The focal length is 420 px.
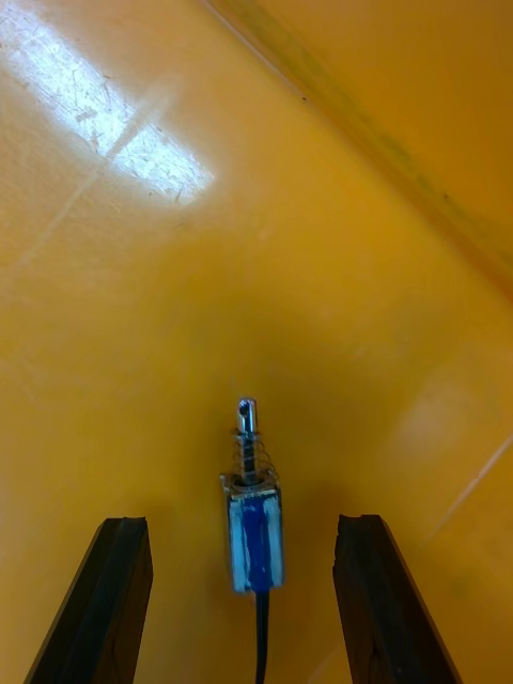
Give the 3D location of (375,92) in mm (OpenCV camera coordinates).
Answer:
(35, -65, 113)

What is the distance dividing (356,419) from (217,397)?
0.043 metres

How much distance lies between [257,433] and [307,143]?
83 mm

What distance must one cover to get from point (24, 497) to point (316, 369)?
0.091 m

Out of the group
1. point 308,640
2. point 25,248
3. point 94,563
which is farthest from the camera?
point 308,640

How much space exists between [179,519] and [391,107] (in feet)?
0.436

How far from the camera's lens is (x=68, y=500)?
0.119 m

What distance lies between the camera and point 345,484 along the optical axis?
131 mm

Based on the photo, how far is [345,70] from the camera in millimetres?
112

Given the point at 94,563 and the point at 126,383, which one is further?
the point at 126,383

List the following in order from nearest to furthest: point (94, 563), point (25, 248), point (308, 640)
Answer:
point (94, 563)
point (25, 248)
point (308, 640)

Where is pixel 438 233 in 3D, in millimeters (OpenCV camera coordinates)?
(57, -29, 125)

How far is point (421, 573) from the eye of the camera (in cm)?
13.4

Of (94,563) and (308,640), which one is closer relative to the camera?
(94,563)

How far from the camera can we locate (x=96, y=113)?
0.108 m

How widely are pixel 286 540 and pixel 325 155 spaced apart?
11.6 centimetres

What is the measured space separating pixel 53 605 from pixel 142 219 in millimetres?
115

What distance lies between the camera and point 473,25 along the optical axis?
0.381 feet

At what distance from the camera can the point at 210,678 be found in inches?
5.24

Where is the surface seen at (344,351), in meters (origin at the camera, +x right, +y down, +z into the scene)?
(0.029, 0.006, 0.126)

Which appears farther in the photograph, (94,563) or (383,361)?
(383,361)

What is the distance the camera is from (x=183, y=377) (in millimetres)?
120

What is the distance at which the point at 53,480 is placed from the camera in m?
0.118
